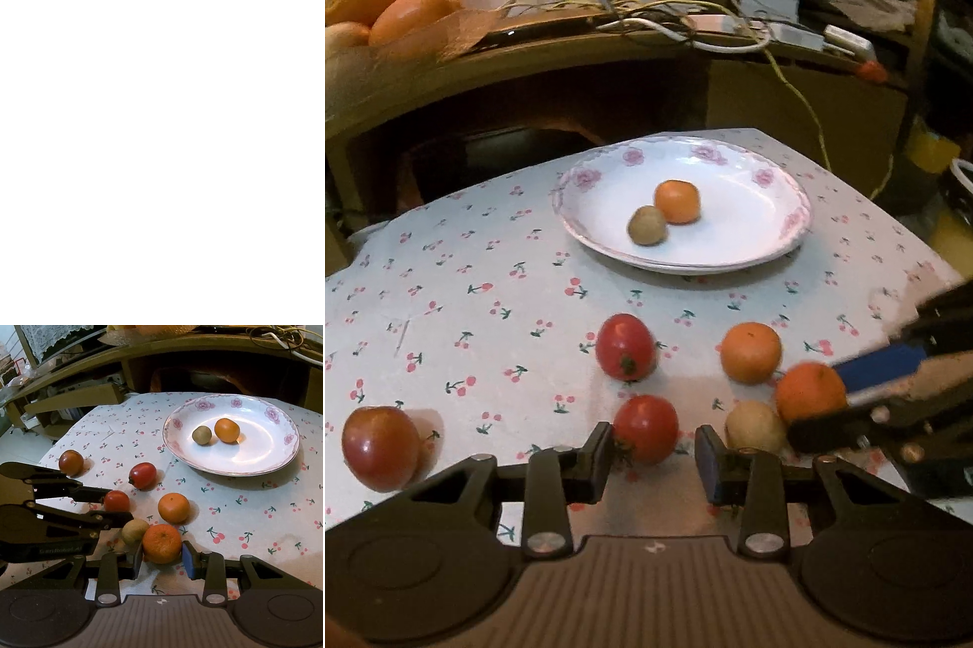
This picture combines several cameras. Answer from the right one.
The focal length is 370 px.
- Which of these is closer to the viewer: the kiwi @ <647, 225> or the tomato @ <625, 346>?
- I'd say the tomato.
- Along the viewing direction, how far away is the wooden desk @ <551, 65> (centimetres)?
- It's roughly 23 centimetres from the lens.
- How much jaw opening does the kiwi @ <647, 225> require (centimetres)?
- Approximately 2 centimetres.
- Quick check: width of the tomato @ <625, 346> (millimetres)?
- roughly 26 millimetres
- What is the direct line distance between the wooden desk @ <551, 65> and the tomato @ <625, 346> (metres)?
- roughly 0.25 metres
